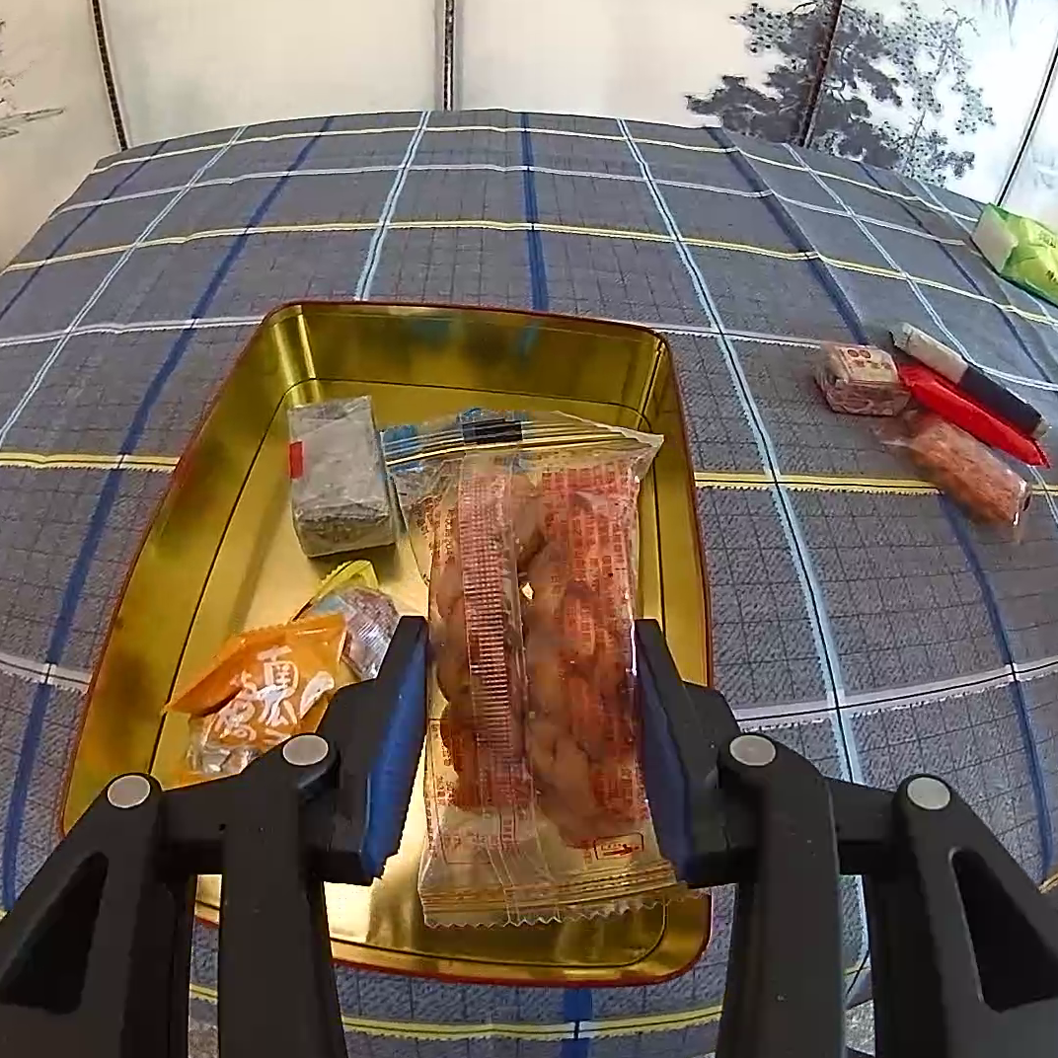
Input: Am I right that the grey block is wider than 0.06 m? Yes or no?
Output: No.
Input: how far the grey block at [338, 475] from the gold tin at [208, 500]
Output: 0.054 m.
